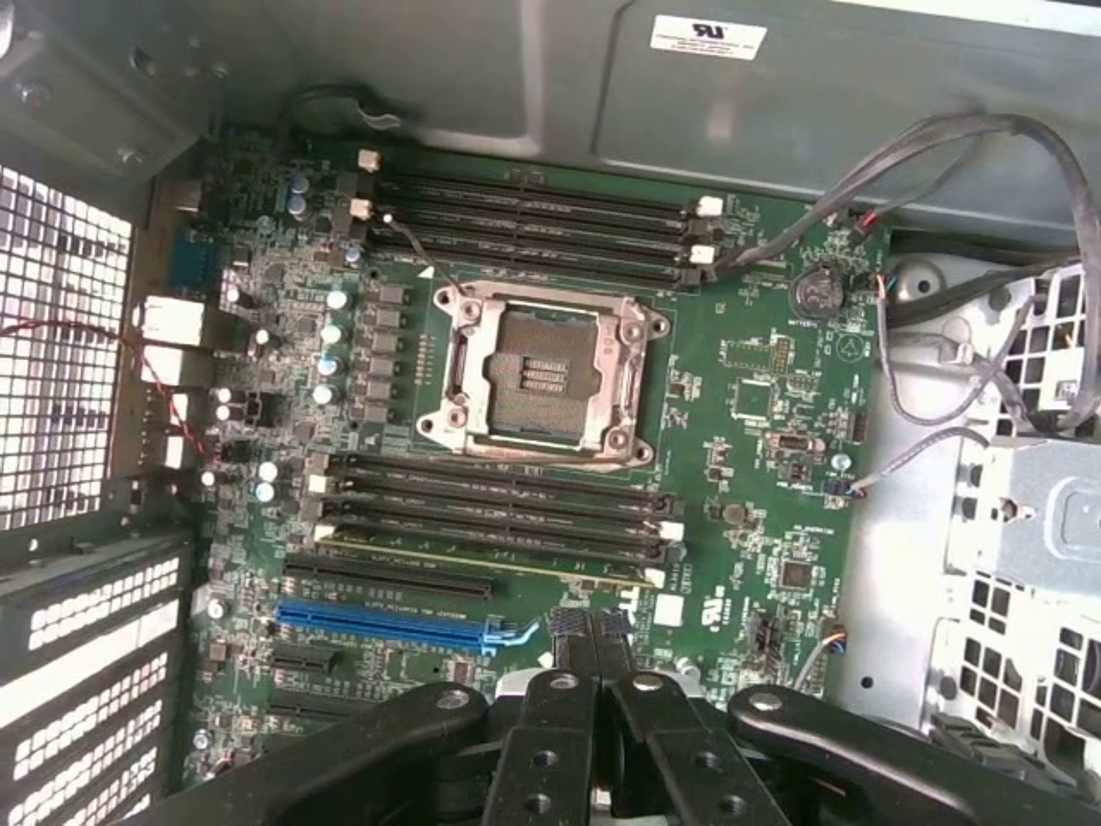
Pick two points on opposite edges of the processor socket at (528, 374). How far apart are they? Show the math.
Real span ≈ 8.4 cm
Endpoints: (447, 366), (641, 386)
Apparent span = √((641 − 447)² + (386 − 366)²) = 195 px
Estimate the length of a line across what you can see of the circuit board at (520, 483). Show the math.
Real span ≈ 27.4 cm
Endpoints: (211, 455), (848, 513)
Apparent span = √((848 − 211)² + (513 − 455)²) = 640 px
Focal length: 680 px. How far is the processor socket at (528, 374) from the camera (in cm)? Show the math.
Distance = focal length × real span ÷ apparent span = 680 × 8.4 ÷ 195 = 29.3 cm
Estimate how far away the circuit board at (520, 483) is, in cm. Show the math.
Distance = focal length × real span ÷ apparent span = 680 × 27.4 ÷ 640 = 29.1 cm
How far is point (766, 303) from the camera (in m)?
0.297
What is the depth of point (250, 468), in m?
0.297
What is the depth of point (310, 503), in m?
0.278
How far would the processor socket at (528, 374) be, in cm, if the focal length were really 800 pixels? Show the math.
Distance = focal length × real span ÷ apparent span = 800 × 8.4 ÷ 195 = 34.5 cm
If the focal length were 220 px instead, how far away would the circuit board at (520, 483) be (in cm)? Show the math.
Distance = focal length × real span ÷ apparent span = 220 × 27.4 ÷ 640 = 9.4 cm
